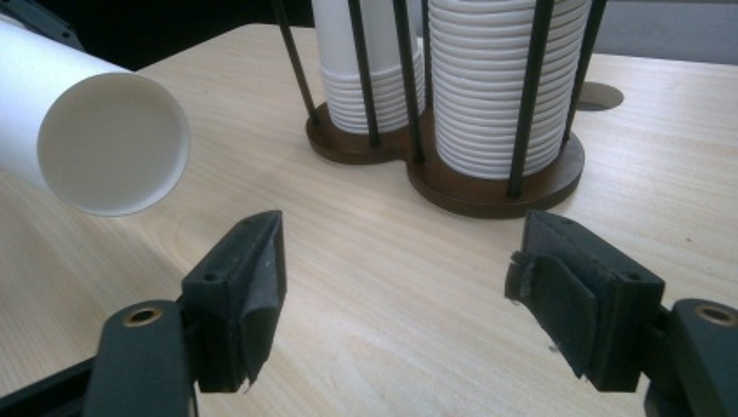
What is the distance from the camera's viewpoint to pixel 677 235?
185 millimetres

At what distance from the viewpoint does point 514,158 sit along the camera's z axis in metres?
0.191

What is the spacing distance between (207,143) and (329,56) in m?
0.148

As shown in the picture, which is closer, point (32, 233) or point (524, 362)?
point (524, 362)

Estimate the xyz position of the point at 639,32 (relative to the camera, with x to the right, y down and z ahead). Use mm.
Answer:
(1109, -723, 1536)

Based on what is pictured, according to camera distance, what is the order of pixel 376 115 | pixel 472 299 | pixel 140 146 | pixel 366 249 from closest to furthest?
pixel 140 146, pixel 472 299, pixel 366 249, pixel 376 115

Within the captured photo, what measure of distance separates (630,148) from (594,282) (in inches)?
8.57

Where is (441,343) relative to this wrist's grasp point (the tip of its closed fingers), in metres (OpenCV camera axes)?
(0.023, 0.052, 0.051)

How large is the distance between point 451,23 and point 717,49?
5.904 feet

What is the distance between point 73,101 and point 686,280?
0.816ft

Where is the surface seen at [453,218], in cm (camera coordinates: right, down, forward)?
(4.9, 0.6, 21.8)

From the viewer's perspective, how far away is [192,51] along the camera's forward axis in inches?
21.47

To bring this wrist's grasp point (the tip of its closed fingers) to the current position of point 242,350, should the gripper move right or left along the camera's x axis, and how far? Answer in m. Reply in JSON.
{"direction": "left", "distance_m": 0.032}

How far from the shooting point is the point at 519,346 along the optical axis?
15.7 centimetres

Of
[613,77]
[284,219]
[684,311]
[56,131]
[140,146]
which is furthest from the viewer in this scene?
[613,77]

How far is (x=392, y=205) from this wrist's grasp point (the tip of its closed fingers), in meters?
0.121

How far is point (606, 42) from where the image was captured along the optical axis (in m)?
1.652

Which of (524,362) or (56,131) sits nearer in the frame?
(56,131)

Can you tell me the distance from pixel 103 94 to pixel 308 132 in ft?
0.574

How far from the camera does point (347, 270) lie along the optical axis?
202mm

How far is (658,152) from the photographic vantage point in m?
0.236

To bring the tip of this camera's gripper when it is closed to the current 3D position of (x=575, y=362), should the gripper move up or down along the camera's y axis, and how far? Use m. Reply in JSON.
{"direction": "down", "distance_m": 0.025}

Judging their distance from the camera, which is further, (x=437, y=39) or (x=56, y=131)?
(x=437, y=39)

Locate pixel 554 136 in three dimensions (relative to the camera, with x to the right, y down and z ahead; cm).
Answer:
(10.3, -4.0, 21.0)

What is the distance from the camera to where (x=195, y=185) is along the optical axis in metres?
0.285

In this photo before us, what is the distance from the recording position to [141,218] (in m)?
0.266

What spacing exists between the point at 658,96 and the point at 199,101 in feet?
1.379
